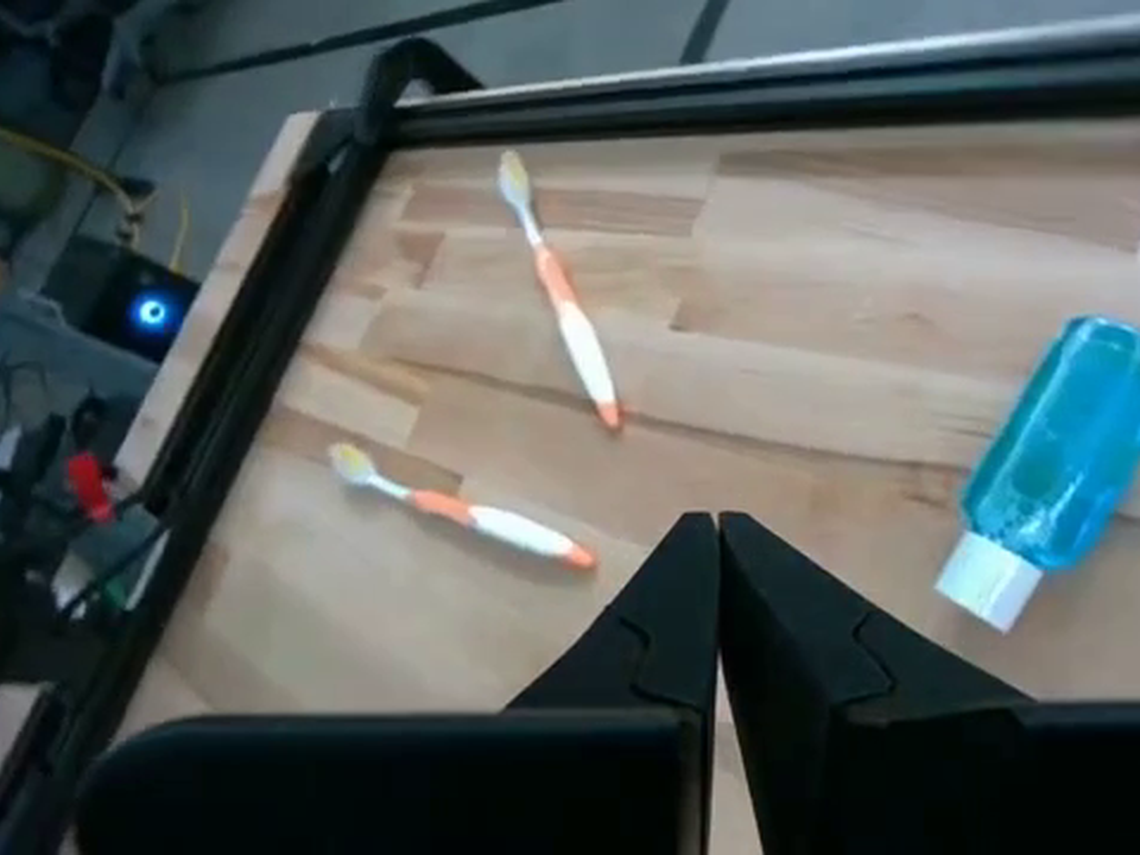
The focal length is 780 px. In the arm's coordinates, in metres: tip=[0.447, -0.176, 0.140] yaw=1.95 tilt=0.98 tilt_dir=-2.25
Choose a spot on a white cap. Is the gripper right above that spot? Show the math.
White cap: at (986, 580)
Spot straight below the gripper: (1000, 668)
Gap right in the image ≈ 0.006 m
Gap up in the image ≈ 0.020 m
Image right, in the arm's axes = (cos(yaw), sin(yaw)) = (cos(1.95), sin(1.95)) = (-0.370, 0.929)
Image up, in the arm's axes = (-sin(yaw), cos(yaw)) = (-0.929, -0.370)
Move = gap right * image right + gap up * image up = 0.006 * (-0.370, 0.929) + 0.020 * (-0.929, -0.370) = (-0.021, -0.002) m
Goal = tip + move = (0.447, -0.176) + (-0.021, -0.002) = (0.426, -0.178) m
Length of the move = sqrt((-0.021)^2 + (-0.002)^2) = 0.021 m
Lined up (within 0.02 m)? 0.021 >= 0.02, so no
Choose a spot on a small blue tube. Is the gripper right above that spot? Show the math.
Small blue tube: at (1050, 478)
Spot straight below the gripper: (1000, 668)
Gap right in the image ≈ 0.027 m
Gap up in the image ≈ 0.044 m
Image right, in the arm's axes = (cos(yaw), sin(yaw)) = (cos(1.95), sin(1.95)) = (-0.370, 0.929)
Image up, in the arm's axes = (-sin(yaw), cos(yaw)) = (-0.929, -0.370)
Move = gap right * image right + gap up * image up = 0.027 * (-0.370, 0.929) + 0.044 * (-0.929, -0.370) = (-0.051, 0.009) m
Goal = tip + move = (0.447, -0.176) + (-0.051, 0.009) = (0.396, -0.167) m
Length of the move = sqrt((-0.051)^2 + 0.009^2) = 0.052 m
Lined up (within 0.02 m)? 0.052 >= 0.02, so no
